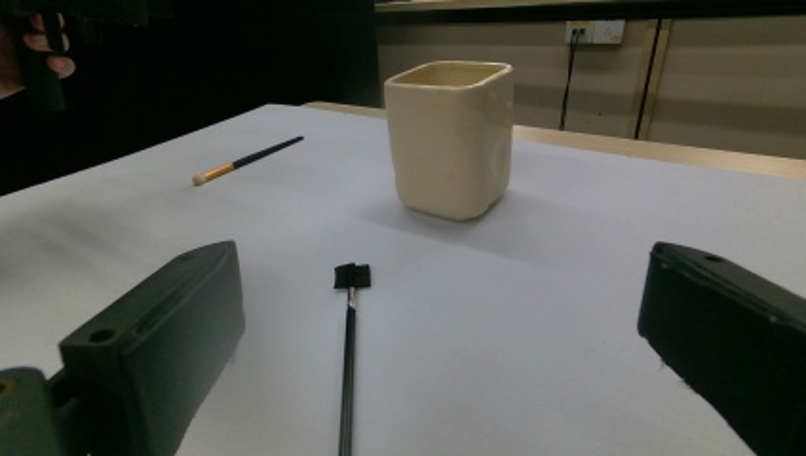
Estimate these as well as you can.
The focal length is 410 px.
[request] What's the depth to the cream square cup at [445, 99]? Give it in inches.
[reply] About 11.2 in.
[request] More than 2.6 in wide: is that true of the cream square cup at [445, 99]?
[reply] Yep.
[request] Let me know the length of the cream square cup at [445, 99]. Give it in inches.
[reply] About 5.3 in.
